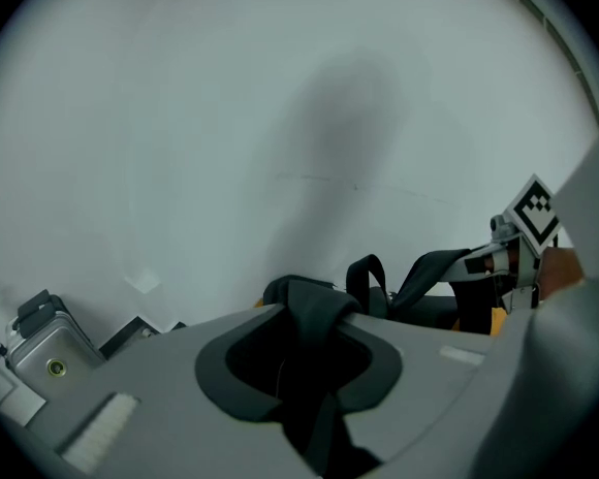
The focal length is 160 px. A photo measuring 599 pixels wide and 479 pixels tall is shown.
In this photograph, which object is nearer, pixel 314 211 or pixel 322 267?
pixel 314 211

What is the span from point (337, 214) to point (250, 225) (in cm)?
24.5

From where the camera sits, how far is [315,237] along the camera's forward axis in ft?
1.393

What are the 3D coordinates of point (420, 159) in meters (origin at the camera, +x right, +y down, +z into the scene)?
(0.311, -0.202, 0.309)

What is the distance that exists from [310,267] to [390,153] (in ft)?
1.247

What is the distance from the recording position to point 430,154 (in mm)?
299

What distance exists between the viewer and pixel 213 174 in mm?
396

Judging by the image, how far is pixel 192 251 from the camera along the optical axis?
1.656 feet

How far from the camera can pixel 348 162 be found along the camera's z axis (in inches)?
13.55

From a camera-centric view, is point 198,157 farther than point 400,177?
Yes

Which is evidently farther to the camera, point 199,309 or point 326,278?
point 199,309

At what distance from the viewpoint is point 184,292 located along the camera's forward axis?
59.8 cm

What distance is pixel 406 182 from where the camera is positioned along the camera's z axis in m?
0.337

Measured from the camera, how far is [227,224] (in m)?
0.446

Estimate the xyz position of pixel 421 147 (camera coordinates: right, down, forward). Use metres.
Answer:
(0.313, -0.232, 0.297)

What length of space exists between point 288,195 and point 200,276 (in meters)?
0.462

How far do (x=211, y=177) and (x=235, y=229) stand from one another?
173mm
